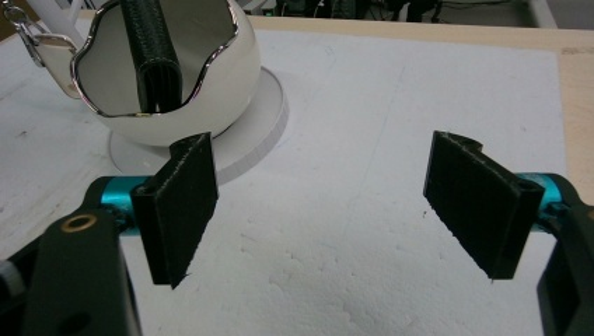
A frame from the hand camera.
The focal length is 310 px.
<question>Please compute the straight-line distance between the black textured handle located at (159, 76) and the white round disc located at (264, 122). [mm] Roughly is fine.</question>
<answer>107 mm</answer>
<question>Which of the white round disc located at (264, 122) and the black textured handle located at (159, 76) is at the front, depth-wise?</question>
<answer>The black textured handle</answer>
